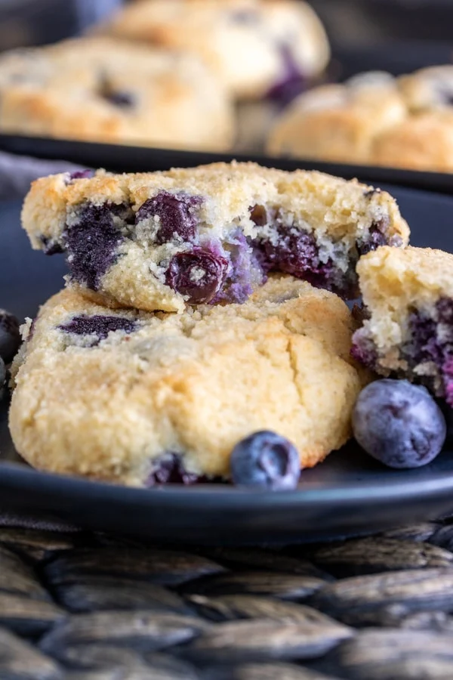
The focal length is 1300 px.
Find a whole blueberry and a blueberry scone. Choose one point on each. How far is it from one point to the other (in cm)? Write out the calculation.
Whole blueberry: pixel (399, 424), depth ≈ 20.5 cm
Blueberry scone: pixel (207, 232), depth ≈ 23.6 cm
Offset in the image plane ≈ 4.5 cm
Depth offset = 23.6 - 20.5 = 3.1 cm
Total distance = sqrt(offset in the image plane^2 + depth offset^2) = sqrt(4.5^2 + 3.1^2) = 5.5 cm
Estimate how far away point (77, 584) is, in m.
0.196
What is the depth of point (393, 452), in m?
0.206
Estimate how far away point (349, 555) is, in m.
0.203
